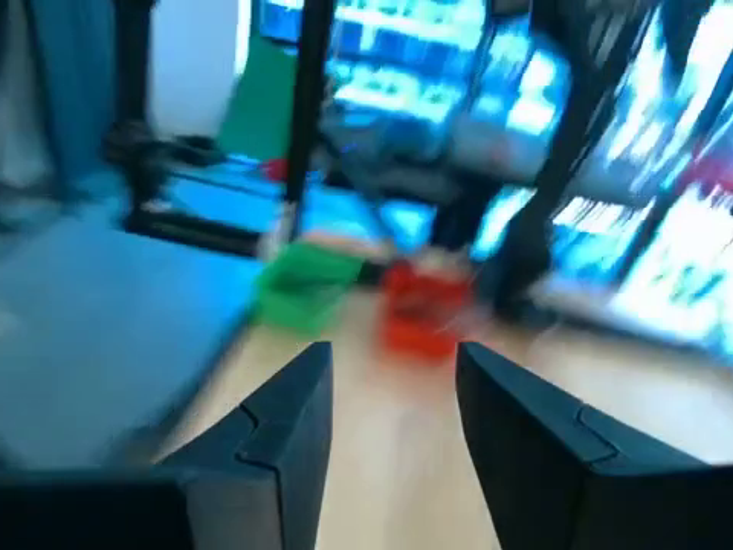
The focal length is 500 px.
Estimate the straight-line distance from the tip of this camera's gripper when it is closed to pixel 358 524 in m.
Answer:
0.369

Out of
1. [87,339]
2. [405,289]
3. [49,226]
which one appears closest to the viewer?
[405,289]

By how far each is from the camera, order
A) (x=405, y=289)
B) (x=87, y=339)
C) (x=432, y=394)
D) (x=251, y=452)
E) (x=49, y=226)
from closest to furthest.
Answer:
(x=251, y=452), (x=432, y=394), (x=405, y=289), (x=87, y=339), (x=49, y=226)

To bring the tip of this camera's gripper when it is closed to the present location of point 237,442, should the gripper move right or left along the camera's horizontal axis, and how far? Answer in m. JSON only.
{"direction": "left", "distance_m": 0.024}

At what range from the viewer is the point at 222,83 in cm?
336.9

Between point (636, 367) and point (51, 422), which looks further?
point (51, 422)

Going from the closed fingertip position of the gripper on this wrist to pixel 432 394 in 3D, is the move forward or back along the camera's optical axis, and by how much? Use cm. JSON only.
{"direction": "forward", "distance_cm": 46.8}

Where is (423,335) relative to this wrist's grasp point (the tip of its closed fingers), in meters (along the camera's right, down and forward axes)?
(0.063, 0.056, 0.507)

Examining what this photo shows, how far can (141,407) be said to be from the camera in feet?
5.057

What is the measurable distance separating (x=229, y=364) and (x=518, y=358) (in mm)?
374

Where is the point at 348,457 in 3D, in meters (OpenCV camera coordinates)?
(-0.017, 0.178, 0.481)

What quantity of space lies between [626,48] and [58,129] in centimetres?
284.8

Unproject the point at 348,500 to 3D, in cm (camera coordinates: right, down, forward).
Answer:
(-1.6, 20.2, 44.1)

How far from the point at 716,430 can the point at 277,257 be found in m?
0.594

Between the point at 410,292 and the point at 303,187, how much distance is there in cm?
22.0

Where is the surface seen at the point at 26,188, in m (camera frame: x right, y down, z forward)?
(-1.806, -0.459, 2.560)

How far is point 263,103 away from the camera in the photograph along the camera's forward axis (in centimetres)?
320.1

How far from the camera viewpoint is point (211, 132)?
3527 mm

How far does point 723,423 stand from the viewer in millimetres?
610

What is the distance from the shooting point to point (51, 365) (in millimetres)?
1631

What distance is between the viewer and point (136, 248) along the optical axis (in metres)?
2.396

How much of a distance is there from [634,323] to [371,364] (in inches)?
17.06

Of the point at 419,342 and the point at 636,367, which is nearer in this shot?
the point at 419,342

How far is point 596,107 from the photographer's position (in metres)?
0.623

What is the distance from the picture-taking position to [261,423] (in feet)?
0.223

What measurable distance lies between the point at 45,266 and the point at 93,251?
0.227 m

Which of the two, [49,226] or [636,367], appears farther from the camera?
[49,226]
